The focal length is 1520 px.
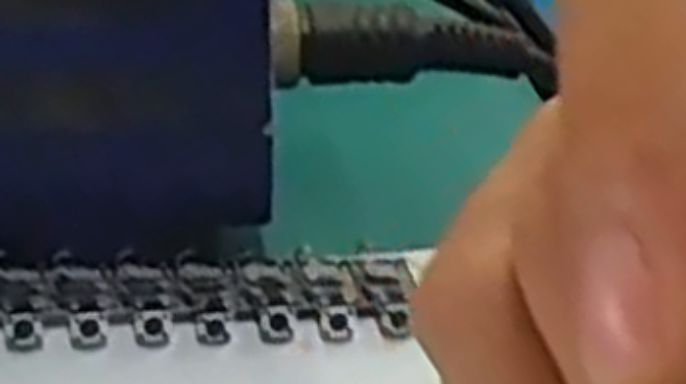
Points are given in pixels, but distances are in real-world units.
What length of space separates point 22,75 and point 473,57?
9.0cm

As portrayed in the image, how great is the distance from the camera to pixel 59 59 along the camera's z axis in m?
0.263

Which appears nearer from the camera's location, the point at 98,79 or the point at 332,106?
the point at 98,79

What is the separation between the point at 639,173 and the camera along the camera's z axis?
13.5 centimetres

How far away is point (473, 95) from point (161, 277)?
0.075m

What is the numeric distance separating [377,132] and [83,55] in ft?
0.232

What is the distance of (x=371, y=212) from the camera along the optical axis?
32.8 cm

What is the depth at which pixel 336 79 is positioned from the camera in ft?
0.974

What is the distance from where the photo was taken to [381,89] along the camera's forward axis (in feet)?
0.984

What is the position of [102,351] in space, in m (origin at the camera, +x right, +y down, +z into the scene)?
(-0.042, 0.028, 0.266)

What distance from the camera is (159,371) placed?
10.51 inches

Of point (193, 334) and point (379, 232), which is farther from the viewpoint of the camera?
point (379, 232)

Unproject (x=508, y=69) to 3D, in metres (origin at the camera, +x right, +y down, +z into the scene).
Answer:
(0.034, -0.025, 0.307)

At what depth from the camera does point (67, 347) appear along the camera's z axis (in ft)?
0.872

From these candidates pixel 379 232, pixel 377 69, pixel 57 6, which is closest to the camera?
pixel 57 6

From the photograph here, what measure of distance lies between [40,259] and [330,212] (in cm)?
6.8

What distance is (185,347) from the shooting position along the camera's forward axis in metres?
0.269

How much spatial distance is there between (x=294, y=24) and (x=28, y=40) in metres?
0.053

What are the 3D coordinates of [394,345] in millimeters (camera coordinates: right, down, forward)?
(9, 28, 273)

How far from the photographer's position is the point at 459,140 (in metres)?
0.320

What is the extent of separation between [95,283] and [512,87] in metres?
0.094

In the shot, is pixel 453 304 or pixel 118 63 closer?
pixel 453 304

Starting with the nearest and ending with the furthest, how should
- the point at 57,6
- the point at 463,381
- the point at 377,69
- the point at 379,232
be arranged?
the point at 463,381 → the point at 57,6 → the point at 377,69 → the point at 379,232
